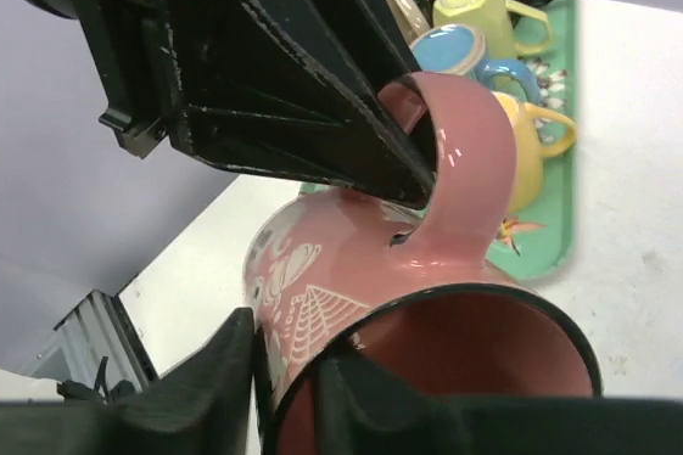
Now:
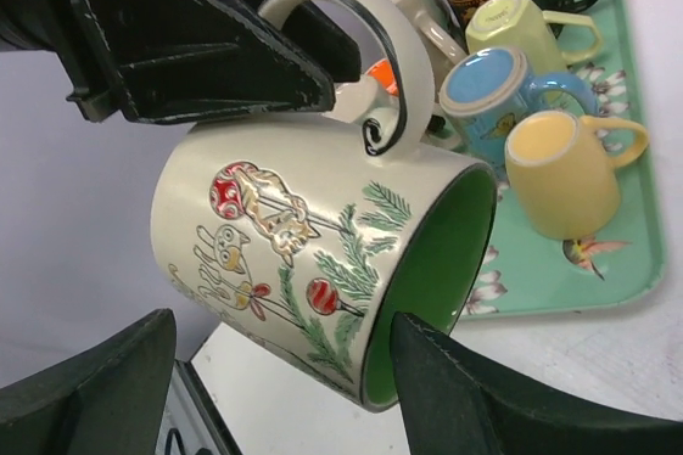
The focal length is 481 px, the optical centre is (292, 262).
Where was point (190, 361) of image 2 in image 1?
[117, 296]
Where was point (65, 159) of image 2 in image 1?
[4, 63]
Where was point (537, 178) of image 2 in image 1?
hidden
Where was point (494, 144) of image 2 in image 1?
hidden
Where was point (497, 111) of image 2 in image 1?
hidden
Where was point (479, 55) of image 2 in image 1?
[443, 29]
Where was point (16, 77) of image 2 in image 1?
out of view
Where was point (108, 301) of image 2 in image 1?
[38, 223]
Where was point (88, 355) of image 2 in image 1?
on the gripper
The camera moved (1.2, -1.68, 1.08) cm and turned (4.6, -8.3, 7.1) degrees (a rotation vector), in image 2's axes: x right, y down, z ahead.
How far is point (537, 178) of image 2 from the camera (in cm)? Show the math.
In image 1: hidden, so can't triangulate
Estimated depth ≈ 38.9 cm
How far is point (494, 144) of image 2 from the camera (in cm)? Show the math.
In image 1: hidden, so can't triangulate
Estimated depth ≈ 46.4 cm
